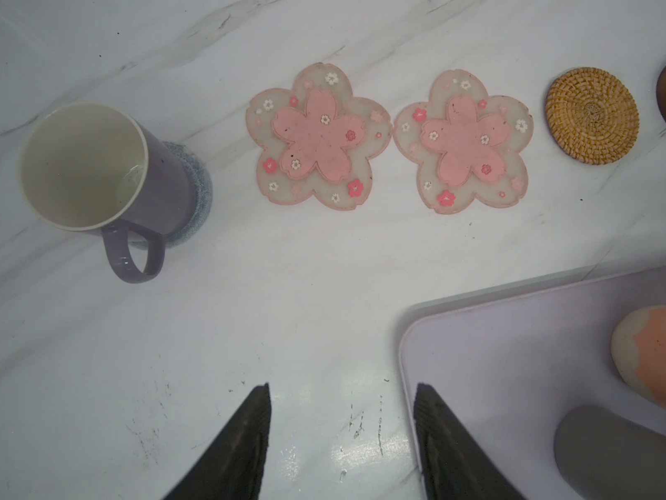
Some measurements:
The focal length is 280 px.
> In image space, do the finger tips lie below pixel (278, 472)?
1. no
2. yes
1
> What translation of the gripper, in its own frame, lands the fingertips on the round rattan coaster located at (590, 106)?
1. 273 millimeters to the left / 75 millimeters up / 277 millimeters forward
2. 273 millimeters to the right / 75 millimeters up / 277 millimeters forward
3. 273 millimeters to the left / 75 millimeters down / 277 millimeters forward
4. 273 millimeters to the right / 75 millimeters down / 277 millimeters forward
2
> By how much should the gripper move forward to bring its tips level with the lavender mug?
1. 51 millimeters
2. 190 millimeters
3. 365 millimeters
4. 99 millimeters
2
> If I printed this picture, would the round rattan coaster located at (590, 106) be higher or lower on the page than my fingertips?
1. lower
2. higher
2
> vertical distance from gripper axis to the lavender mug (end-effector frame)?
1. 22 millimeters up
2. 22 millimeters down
1
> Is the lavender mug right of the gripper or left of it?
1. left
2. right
1
